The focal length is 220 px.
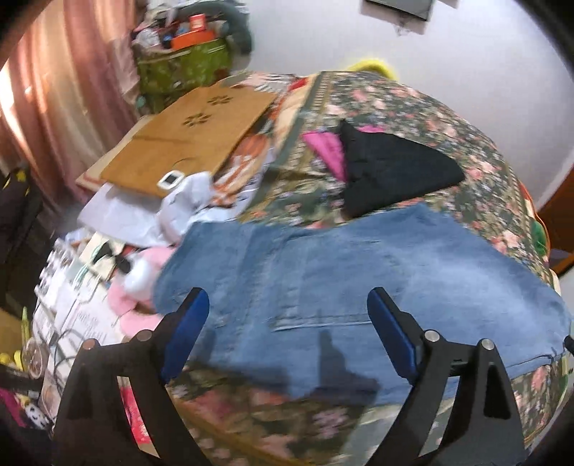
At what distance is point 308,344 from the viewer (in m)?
0.17

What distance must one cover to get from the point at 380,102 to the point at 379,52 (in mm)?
898

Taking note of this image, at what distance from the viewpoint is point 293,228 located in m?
0.28

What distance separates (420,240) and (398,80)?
145.2 centimetres

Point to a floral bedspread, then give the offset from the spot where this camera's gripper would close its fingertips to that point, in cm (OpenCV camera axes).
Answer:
(413, 108), offset (41.4, -44.2, 42.7)

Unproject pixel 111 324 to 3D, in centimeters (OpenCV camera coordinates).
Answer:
(-35.8, 18.9, 30.9)

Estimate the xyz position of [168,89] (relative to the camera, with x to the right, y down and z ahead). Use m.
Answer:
(-0.798, -0.947, 1.088)

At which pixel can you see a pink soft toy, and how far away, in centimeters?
(140,287), 26.8 centimeters

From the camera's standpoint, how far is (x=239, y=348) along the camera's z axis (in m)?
0.17

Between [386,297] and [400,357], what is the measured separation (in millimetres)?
32

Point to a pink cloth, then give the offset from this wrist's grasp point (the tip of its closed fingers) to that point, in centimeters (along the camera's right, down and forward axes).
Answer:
(325, 147), offset (7.8, -20.8, 29.8)

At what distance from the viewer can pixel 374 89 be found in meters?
0.57

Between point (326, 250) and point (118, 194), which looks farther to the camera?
point (118, 194)

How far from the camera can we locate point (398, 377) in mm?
128

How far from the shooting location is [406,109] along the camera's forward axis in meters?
0.56

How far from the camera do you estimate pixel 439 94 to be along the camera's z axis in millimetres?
1029

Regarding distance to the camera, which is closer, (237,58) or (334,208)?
(334,208)

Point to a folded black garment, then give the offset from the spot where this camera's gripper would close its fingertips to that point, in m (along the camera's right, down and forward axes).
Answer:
[395,172], offset (0.192, -0.140, 0.221)

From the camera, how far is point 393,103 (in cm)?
56.0

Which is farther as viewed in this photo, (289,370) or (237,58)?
(237,58)

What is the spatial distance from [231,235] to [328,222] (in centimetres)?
15.2

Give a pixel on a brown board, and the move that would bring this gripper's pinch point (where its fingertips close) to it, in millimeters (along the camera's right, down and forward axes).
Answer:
(187, 140), offset (-245, -258, 337)
